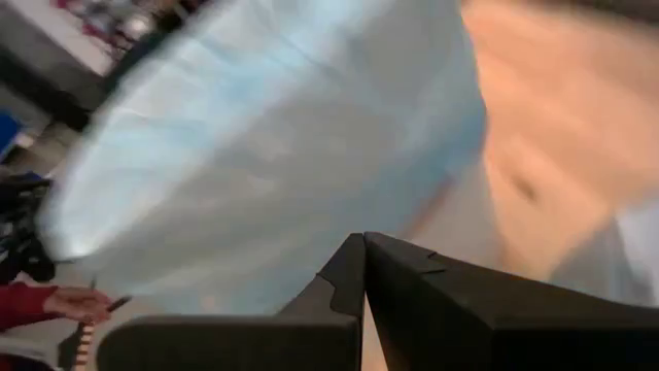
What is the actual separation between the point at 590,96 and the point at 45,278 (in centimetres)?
89.9

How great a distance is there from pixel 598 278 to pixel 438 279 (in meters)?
0.288

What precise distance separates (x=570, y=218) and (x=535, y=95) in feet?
0.530

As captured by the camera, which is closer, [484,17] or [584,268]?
[584,268]

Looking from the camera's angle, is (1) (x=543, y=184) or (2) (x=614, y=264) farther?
(1) (x=543, y=184)

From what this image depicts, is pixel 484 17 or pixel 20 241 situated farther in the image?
pixel 20 241

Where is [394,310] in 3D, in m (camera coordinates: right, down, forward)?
(0.012, 0.023, 0.061)

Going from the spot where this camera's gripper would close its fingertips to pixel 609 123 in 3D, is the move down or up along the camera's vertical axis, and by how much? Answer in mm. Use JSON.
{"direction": "up", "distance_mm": 82}

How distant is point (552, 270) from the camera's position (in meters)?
0.284

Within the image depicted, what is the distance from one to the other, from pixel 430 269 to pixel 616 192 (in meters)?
0.320

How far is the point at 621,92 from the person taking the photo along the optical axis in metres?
0.334

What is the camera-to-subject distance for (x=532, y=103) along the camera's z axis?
379 millimetres

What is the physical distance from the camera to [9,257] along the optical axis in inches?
22.88

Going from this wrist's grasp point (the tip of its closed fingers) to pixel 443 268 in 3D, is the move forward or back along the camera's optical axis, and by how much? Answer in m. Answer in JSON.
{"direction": "back", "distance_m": 0.039}

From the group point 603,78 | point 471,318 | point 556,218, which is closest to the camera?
point 471,318

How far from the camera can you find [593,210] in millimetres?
292

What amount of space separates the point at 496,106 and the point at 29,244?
2.606ft

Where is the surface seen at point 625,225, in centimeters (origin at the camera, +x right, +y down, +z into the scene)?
(24.5, 3.1, 27.4)

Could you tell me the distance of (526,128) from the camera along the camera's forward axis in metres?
0.368

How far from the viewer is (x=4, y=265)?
0.581 meters

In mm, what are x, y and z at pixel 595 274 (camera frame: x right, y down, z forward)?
(215, 71, 267)

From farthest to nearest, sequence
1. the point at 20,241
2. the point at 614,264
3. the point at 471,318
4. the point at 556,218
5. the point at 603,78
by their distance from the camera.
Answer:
the point at 20,241 > the point at 603,78 > the point at 556,218 > the point at 614,264 > the point at 471,318

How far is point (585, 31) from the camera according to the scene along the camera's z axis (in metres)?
0.393

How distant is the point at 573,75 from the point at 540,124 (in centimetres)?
7.3

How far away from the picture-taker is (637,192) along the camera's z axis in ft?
0.923

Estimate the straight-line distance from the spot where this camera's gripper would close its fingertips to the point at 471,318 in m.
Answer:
0.062

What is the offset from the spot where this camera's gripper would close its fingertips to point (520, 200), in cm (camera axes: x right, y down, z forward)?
(17.8, -0.6, 22.0)
